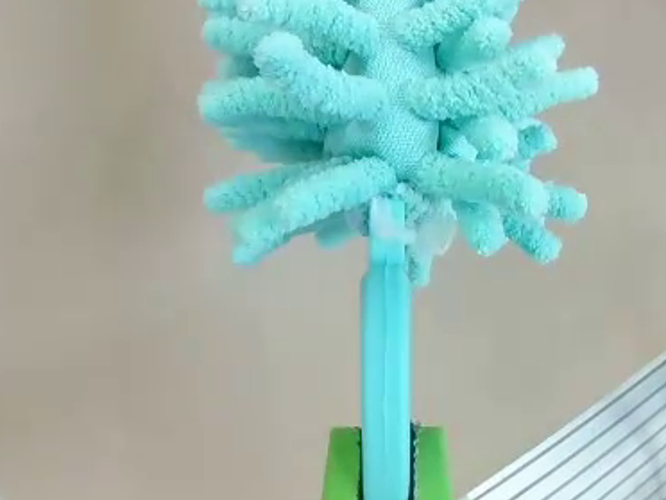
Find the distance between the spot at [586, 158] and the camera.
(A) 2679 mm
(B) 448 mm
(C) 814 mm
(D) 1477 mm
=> B
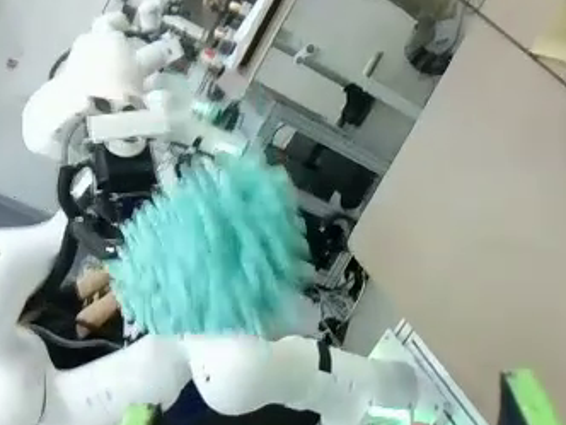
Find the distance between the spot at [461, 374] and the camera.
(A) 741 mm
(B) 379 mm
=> A
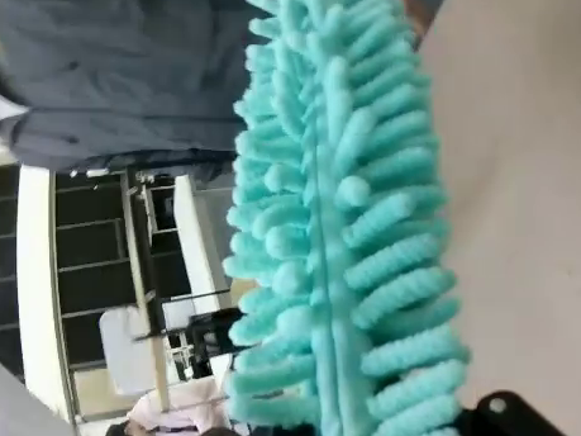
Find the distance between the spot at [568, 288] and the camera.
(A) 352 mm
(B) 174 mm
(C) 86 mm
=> A
